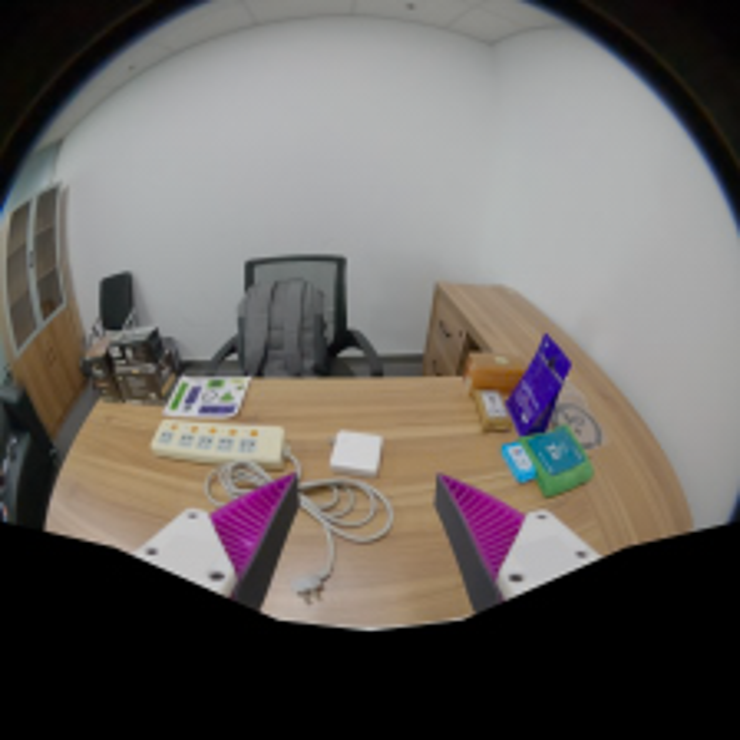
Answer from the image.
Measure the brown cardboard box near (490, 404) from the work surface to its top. Its top is 3 centimeters up.
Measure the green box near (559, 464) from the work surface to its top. I'd say 3 centimeters.
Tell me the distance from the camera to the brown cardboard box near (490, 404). I'd estimate 57 centimeters.
